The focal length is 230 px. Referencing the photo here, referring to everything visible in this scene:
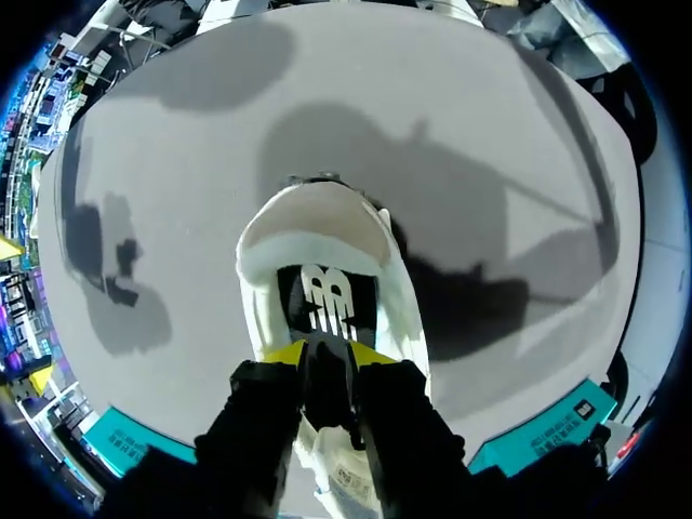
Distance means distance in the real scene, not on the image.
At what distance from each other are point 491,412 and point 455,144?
33.9cm

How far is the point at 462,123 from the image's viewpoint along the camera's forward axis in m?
0.156

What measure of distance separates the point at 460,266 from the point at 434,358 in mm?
92

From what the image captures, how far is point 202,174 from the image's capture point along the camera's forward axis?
0.540 ft

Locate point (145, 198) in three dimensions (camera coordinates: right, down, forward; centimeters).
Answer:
(-19.8, -6.2, 16.6)

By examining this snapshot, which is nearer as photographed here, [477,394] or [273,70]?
[273,70]

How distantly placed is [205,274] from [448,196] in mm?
217

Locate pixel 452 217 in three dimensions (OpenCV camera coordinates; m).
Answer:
(0.094, -0.034, 0.171)

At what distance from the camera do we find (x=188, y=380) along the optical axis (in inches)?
7.90

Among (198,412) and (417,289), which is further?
(198,412)

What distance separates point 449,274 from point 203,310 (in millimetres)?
223

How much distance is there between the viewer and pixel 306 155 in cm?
16.3

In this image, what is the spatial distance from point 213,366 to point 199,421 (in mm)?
132

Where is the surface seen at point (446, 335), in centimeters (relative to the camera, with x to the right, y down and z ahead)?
(10.0, 7.2, 18.8)

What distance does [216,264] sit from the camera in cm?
17.7

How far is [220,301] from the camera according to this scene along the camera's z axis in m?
0.183

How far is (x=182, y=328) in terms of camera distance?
0.189 metres

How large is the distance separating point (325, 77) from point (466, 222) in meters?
0.173

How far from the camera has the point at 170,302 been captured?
0.184m

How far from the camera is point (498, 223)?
171 mm

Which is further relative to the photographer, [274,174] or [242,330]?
[242,330]
